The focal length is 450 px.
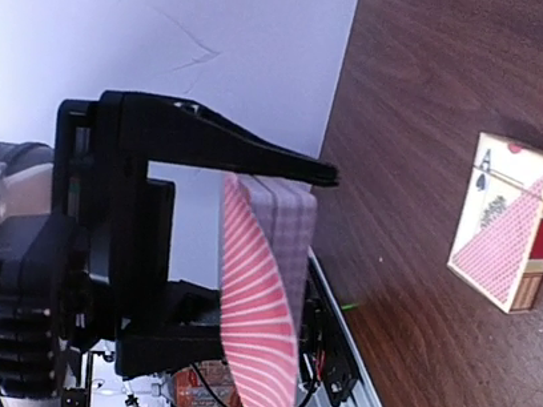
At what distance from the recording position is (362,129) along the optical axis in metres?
0.462

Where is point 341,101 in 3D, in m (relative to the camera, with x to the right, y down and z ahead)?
(0.081, -0.119, 0.515)

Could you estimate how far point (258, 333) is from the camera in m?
0.117

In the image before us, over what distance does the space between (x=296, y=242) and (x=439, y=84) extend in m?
0.268

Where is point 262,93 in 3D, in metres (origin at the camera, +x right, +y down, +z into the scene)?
(-0.011, -0.142, 0.574)

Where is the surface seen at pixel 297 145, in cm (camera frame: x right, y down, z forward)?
(3.6, -8.0, 62.4)

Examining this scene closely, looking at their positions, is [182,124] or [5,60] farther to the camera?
[5,60]

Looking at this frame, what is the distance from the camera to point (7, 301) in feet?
0.256

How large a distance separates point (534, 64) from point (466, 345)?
193 mm

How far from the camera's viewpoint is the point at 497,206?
242 millimetres

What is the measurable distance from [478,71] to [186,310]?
9.79 inches

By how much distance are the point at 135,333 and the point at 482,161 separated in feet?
0.714

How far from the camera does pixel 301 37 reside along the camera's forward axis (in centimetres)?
53.5

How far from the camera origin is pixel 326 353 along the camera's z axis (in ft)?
1.624

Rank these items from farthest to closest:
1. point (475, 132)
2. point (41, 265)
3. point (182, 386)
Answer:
point (182, 386), point (475, 132), point (41, 265)

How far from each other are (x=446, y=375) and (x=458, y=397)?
0.021 meters

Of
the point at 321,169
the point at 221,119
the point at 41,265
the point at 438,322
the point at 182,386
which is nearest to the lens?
the point at 41,265

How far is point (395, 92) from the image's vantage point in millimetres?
397

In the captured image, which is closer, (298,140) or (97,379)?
(298,140)

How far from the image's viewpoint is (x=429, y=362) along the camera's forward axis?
1.067ft

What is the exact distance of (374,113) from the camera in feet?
1.433

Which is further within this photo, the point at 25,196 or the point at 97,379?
the point at 97,379

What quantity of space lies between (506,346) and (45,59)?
0.568 metres
